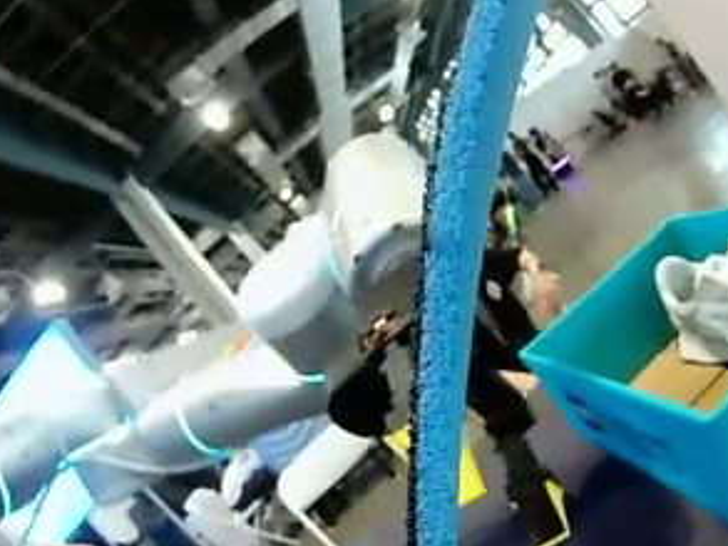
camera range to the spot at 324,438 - 180 cm
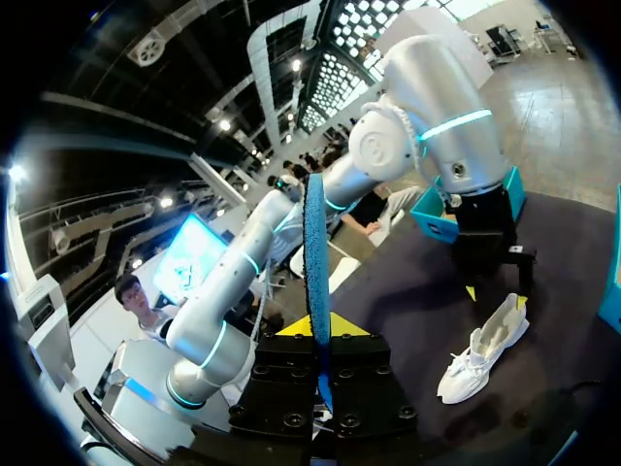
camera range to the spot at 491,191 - 17 cm
